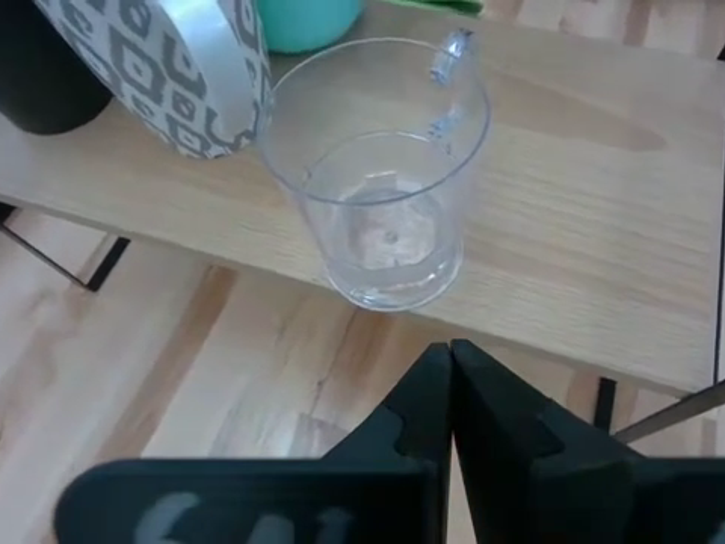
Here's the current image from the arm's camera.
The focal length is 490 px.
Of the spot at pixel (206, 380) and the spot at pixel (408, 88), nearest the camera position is the spot at pixel (408, 88).
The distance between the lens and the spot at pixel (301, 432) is 13 inches.
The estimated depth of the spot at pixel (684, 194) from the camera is 9 inches.
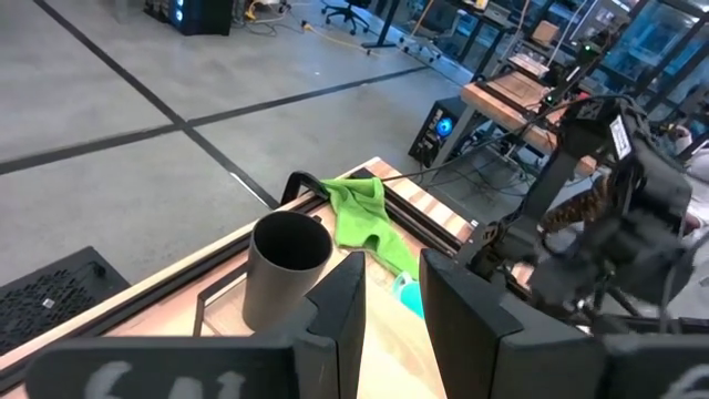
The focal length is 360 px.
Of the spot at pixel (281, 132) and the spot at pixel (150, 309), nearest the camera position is the spot at pixel (150, 309).
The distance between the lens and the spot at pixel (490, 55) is 177 inches.
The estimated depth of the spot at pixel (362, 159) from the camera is 105 inches.
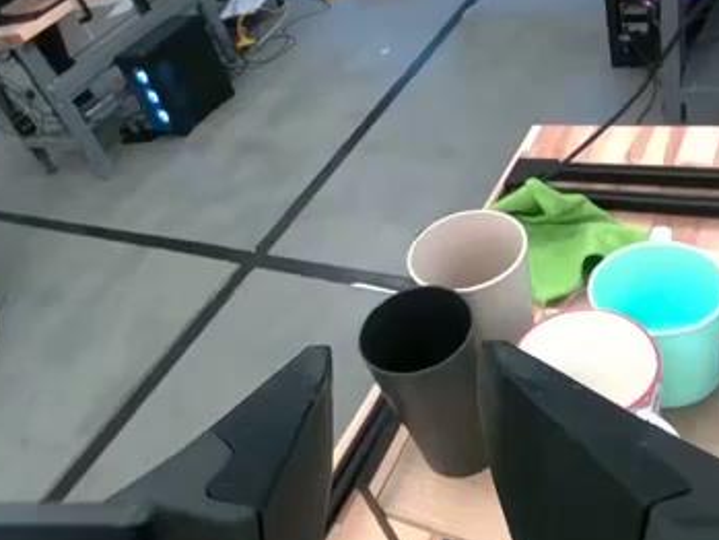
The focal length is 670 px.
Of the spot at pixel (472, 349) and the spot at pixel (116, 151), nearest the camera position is the spot at pixel (472, 349).
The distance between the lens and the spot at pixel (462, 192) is 97 inches.
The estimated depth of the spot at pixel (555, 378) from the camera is 4 inches.
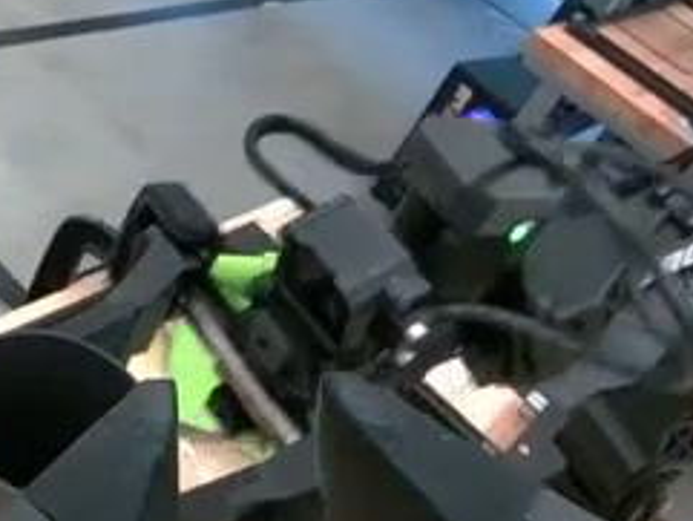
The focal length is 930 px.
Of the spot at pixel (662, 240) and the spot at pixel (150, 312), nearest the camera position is the spot at pixel (150, 312).
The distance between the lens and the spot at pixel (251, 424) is 17 inches.
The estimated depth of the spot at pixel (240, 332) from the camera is 16 inches.
